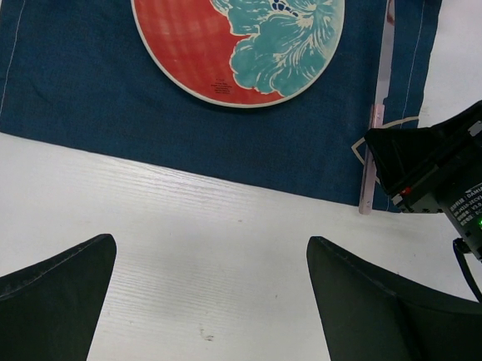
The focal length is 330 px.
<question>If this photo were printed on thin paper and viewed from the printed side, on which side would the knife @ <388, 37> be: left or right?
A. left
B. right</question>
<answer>B</answer>
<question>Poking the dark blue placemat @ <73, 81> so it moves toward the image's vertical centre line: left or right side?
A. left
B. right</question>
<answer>A</answer>
